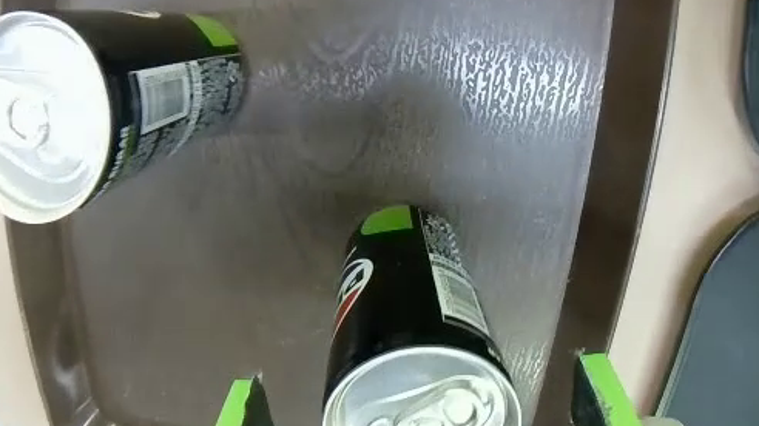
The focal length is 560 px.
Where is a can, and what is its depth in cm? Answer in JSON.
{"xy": [423, 408], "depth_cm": 13.6}
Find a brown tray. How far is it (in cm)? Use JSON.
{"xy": [432, 79], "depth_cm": 22.3}
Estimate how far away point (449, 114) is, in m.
0.228
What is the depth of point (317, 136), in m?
0.230
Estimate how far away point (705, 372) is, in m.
0.284
